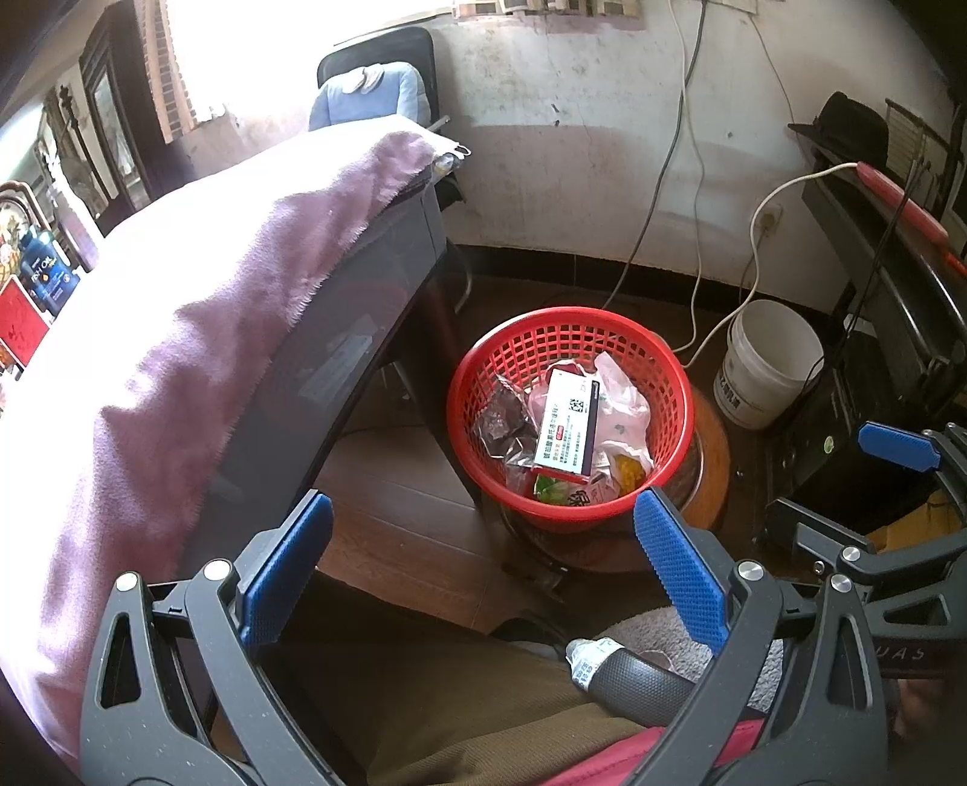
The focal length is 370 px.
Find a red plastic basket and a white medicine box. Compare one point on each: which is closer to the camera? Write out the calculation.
Red plastic basket: pixel (478, 387), depth: about 34.3 cm
White medicine box: pixel (569, 424), depth: about 29.9 cm
Depths: 29.9 < 34.3
Closer: white medicine box
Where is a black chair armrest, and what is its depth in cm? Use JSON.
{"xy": [641, 684], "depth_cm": 14.0}
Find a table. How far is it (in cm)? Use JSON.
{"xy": [339, 339], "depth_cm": 20.7}
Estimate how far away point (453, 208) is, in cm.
109.7
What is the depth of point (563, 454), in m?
0.28
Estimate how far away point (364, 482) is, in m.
0.90
